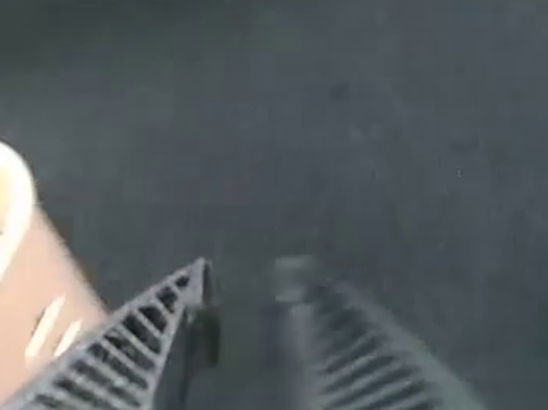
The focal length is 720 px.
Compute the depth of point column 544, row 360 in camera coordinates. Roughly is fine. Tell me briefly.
0.27 meters, roughly.
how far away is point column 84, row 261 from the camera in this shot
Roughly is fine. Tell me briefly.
The camera is 0.29 meters from point column 84, row 261.
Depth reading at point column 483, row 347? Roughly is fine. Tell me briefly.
0.28 meters or so.
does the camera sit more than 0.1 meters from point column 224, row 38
yes
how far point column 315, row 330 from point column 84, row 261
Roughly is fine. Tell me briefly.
0.20 meters
